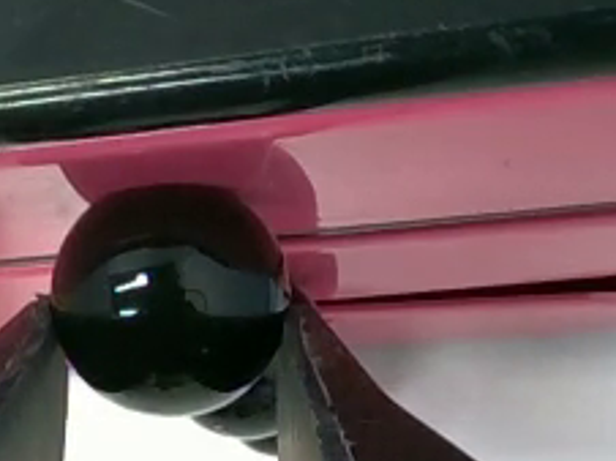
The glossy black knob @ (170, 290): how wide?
30 millimetres
